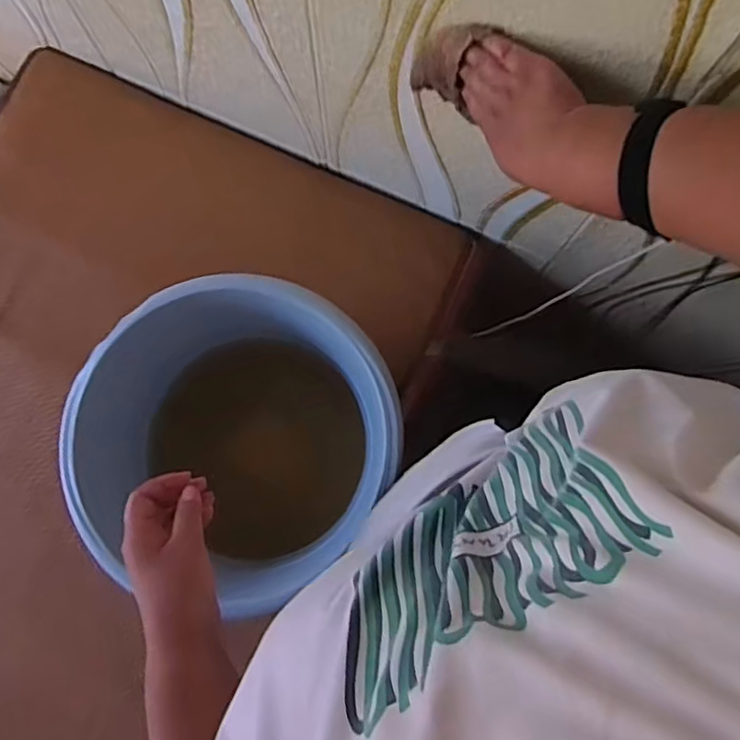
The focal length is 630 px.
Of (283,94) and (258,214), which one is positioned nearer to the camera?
(283,94)

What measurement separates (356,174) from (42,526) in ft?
2.041

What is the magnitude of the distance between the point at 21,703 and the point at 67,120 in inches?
29.34

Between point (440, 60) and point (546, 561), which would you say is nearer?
point (546, 561)

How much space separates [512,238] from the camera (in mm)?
865

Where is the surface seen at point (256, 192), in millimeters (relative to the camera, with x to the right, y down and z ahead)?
(-162, -252, 903)

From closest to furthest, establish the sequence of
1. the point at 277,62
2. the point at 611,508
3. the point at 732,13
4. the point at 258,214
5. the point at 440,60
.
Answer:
the point at 611,508 → the point at 732,13 → the point at 440,60 → the point at 277,62 → the point at 258,214

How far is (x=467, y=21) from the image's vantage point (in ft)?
1.710

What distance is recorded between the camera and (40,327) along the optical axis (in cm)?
83.5

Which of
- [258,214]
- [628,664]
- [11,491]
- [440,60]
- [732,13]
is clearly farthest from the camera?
[258,214]

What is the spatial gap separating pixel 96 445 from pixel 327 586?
387mm

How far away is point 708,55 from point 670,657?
0.422m

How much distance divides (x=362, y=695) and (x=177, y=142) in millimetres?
774

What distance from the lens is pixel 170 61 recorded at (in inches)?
31.71

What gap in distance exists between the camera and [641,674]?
0.729ft

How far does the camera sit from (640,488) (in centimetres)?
28.5

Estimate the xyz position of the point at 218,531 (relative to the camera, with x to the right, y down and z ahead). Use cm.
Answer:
(-20.2, 21.6, 84.8)

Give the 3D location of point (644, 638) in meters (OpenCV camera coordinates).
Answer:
(0.101, 0.099, 0.234)

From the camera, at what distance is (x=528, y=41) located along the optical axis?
51.3 centimetres

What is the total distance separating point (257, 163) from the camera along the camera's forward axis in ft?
2.940

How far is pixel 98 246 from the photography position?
0.841 meters

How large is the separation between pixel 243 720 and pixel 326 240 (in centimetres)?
67.6

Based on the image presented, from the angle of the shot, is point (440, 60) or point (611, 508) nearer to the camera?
point (611, 508)
